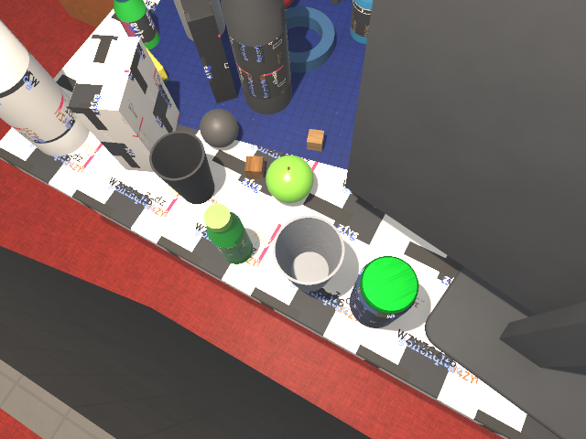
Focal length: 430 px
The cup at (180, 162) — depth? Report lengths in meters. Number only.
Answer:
0.608
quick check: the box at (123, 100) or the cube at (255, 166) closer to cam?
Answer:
box
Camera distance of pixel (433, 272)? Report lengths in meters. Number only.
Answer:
0.582
